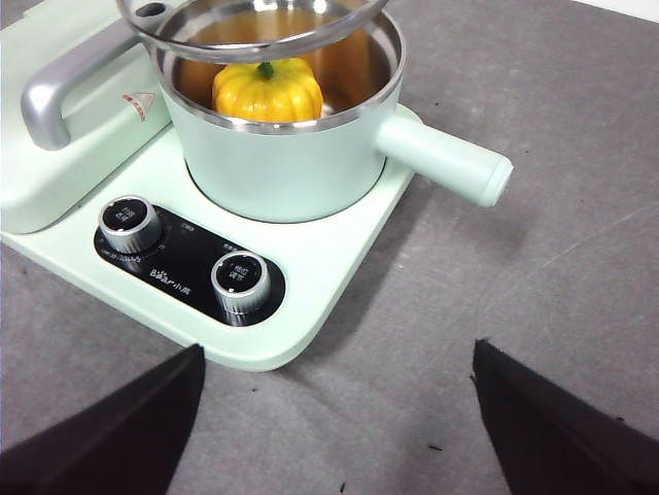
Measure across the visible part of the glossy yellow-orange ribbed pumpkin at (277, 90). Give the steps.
Real size: about 7.7 cm
Edges: (212, 94), (319, 88)
Size in pixels = sqrt((319 - 212)^2 + (94 - 88)^2) = 107 px
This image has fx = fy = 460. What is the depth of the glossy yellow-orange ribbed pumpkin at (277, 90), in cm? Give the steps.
Distance from the camera = focal length * real size / size in pixels = 460 * 7.7 / 107 = 33.1 cm
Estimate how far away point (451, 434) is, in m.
0.297
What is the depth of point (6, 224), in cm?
29.5
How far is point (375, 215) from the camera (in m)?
0.327
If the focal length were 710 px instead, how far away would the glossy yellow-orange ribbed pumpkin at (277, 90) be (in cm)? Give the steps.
Distance from the camera = focal length * real size / size in pixels = 710 * 7.7 / 107 = 51.1 cm
